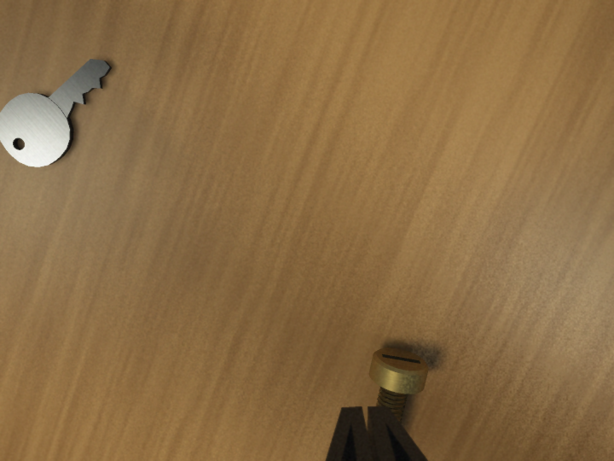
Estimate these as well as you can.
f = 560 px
Between the key near (48, 117) and the bolt near (397, 377), the distance is 140 mm.
Along the camera's viewing axis, the bolt near (397, 377) is 179 mm out.
The estimated depth of the spot at (558, 294) from the camera is 192 mm.
The camera depth at the spot at (334, 312) is 195 mm.
The estimated distance from the spot at (202, 173) to the spot at (222, 316) is 50 mm.
The camera sees the key near (48, 117) at a depth of 180 mm.
The z-distance from the camera to the spot at (578, 242) is 188 mm.
The camera is separated from the spot at (22, 64) by 179 mm.
